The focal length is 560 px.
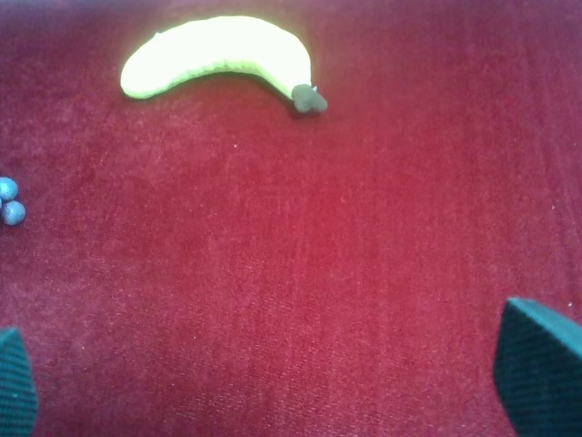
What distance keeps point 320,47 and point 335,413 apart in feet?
1.129

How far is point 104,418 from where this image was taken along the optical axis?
35.8 cm

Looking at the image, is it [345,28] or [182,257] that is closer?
[182,257]

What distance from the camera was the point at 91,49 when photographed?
555 mm

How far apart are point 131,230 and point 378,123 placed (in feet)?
0.735

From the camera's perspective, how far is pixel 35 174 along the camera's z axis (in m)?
0.471

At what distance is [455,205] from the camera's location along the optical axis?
430mm

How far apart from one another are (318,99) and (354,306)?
188 mm

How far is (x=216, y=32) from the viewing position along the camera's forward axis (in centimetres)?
50.2

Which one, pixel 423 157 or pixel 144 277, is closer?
pixel 144 277

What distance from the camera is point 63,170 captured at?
47.2 cm

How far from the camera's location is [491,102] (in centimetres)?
48.7

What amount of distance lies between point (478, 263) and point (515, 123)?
14.3 cm

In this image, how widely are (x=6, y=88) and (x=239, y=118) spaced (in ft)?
0.750

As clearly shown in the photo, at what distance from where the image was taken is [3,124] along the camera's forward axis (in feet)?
1.655

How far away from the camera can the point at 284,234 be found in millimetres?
425

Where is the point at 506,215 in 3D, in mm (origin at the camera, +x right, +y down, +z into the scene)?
(157, -11, 423)

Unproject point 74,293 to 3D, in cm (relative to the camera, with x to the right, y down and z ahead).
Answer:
(-16.1, 4.6, 40.8)

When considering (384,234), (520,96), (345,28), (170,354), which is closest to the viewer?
(170,354)

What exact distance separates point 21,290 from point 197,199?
0.144m

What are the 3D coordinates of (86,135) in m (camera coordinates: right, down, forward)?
(-0.184, -0.083, 0.492)

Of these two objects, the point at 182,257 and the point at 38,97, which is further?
the point at 38,97

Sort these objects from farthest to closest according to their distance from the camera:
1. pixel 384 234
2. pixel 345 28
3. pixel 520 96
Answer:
pixel 345 28 → pixel 520 96 → pixel 384 234
